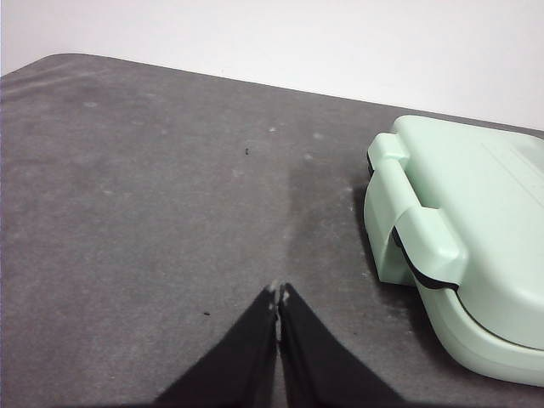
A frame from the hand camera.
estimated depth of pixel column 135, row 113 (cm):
50.4
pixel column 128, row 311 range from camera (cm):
24.7
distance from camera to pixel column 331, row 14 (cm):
63.3
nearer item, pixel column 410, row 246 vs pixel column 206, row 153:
pixel column 410, row 246
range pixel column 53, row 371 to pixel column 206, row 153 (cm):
28.0
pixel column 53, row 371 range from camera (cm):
20.8
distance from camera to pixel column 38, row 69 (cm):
58.8
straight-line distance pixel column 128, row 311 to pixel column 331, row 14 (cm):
57.1
